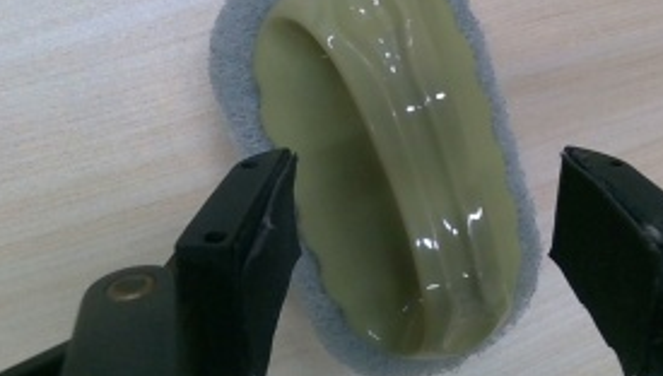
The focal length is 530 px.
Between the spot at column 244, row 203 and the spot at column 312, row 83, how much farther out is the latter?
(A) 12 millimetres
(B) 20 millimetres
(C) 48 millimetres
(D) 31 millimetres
D
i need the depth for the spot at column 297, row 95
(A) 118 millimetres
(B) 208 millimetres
A
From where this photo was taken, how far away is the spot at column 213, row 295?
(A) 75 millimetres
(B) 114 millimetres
A
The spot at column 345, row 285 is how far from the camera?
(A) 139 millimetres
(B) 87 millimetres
A
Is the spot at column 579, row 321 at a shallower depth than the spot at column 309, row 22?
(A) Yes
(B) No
B
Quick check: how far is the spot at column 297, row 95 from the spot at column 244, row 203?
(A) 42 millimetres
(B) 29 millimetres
A
